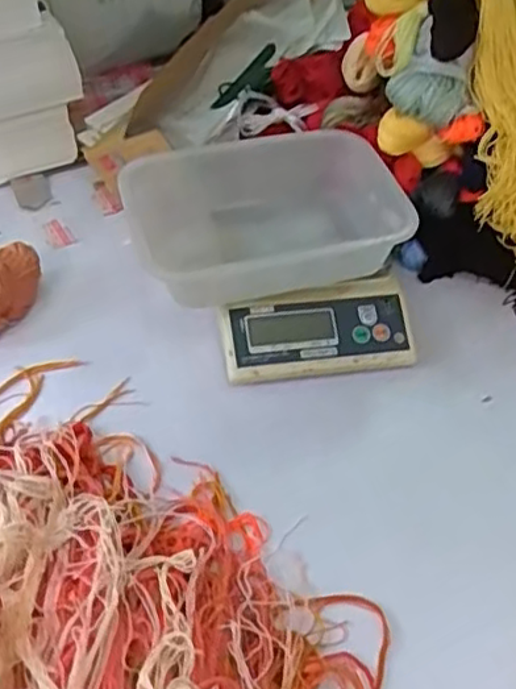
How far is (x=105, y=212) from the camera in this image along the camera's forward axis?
0.965 metres

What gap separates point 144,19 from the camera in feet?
3.731

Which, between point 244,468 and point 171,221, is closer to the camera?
point 244,468

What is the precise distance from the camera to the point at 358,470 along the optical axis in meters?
0.717

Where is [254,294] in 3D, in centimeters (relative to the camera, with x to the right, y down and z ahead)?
(-0.3, -5.1, 76.1)

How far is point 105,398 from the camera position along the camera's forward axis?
2.456ft

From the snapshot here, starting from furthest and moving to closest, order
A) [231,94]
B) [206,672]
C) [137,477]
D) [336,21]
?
[336,21] → [231,94] → [137,477] → [206,672]

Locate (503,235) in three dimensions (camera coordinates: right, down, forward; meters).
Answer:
(0.289, -0.128, 0.863)

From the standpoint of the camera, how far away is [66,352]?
2.577 feet

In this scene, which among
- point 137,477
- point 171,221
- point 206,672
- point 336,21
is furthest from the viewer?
point 336,21

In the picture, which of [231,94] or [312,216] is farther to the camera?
[231,94]

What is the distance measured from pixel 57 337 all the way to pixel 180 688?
411 millimetres

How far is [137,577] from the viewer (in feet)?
1.930

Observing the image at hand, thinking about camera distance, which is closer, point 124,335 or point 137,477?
point 137,477

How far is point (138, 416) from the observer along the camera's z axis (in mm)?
744

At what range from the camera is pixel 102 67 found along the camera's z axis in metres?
1.151

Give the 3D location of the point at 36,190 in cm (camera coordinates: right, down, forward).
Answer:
(-28.5, -19.8, 97.9)

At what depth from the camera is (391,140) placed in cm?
87.0

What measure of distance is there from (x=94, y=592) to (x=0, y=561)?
0.267ft

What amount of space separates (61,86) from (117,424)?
1.511 ft

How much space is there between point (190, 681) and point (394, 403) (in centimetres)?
35.3

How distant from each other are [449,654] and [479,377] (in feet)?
0.989

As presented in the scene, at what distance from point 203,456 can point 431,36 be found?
1.706ft
